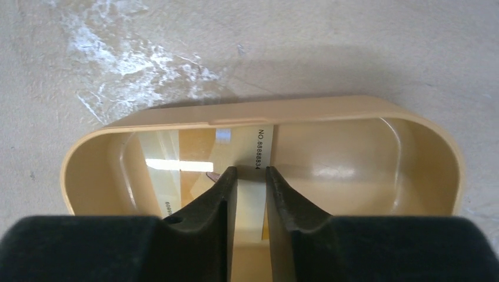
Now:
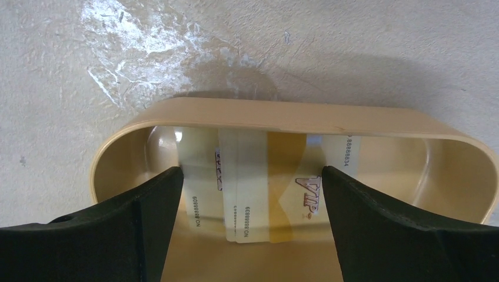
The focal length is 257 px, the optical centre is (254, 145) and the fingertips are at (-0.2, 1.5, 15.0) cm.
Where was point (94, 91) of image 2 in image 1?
[83, 111]
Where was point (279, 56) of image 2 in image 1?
[236, 67]
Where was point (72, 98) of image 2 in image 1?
[66, 119]
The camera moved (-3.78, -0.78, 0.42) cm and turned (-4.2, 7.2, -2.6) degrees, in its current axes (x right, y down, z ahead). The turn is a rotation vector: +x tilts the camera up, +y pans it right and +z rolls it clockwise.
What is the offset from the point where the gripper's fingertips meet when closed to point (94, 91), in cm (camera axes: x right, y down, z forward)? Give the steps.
Match in image 1: (83, 111)
Lens distortion: small
With the camera's turn undone = (83, 111) rotated by (4.2, -7.2, 2.6) degrees = (31, 78)
Shift in x = 31 - 94 = -63 px
Pixels from centre = 31 - 254 = -223 px
Depth = (focal length * move right - pixels from centre * move ahead) / shift = (257 * (-3.78) - (-223) * 0.42) / (-63) = (-971.46 - (-93.66)) / (-63) = -877.8 / (-63) = 13.9 cm
Right of the camera ≈ -8.8 cm
Down from the camera ≈ -3.0 cm
From the fingertips = (right, down, depth) - fingertips = (-8.8, -3.0, 13.9) - (-0.2, 1.5, 15.0) = (-8.6, -4.5, -1.1) cm
Would the fingertips close on that exact spot? no
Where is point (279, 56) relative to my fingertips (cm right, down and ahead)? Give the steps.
Match in image 1: (236, 67)
Lens distortion: small
With the camera's turn undone = (236, 67) rotated by (4.2, -7.2, 2.6) degrees = (206, 43)
Shift in x = 206 - 279 = -73 px
Pixels from centre = 206 - 254 = -48 px
Depth = (focal length * move right - pixels from centre * move ahead) / shift = (257 * (-3.78) - (-48) * 0.42) / (-73) = (-971.46 - (-20.16)) / (-73) = -951.3 / (-73) = 13.0 cm
Right of the camera = (x - centre x) * depth / focal length = (279 - 254) * 13.0 / 257 = 1.3 cm
Down from the camera = (y - centre y) * depth / focal length = (56 - 145) * 13.0 / 257 = -4.5 cm
From the fingertips = (right, down, depth) - fingertips = (1.3, -4.5, 13.0) - (-0.2, 1.5, 15.0) = (1.5, -6.0, -2.0) cm
Would the fingertips close on that exact spot? no
